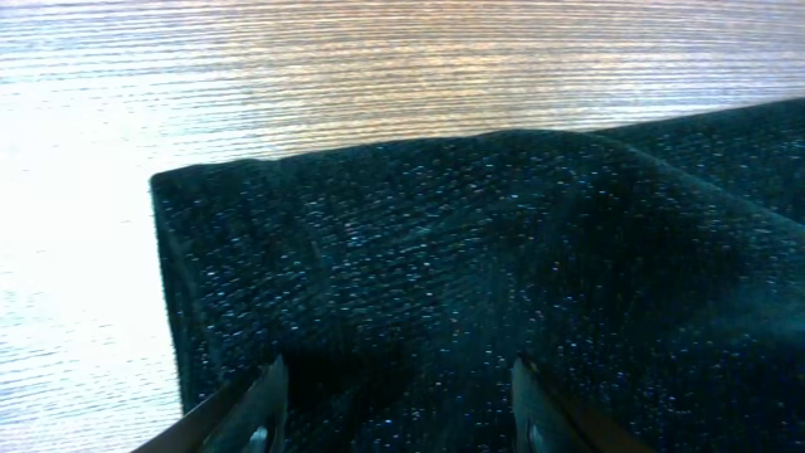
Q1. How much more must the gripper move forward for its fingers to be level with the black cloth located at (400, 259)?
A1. About 7.0 centimetres, forward only.

